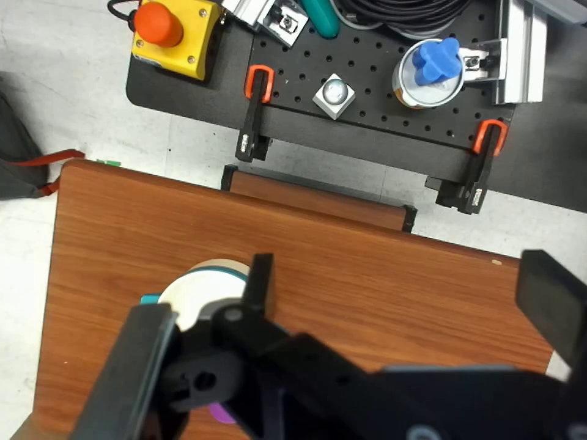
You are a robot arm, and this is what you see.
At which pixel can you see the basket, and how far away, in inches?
not in view
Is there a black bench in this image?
yes
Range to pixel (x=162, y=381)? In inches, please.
4.0
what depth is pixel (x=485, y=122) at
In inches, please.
19.1
